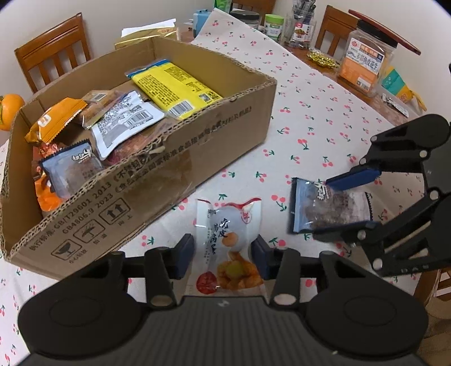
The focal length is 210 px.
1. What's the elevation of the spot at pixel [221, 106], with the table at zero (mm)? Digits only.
79
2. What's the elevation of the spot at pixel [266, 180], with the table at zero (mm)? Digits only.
0
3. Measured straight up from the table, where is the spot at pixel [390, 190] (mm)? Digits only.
0
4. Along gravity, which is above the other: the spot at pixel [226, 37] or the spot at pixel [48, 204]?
spot at pixel [48, 204]
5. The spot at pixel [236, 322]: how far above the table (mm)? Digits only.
99
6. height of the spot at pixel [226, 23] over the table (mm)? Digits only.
50
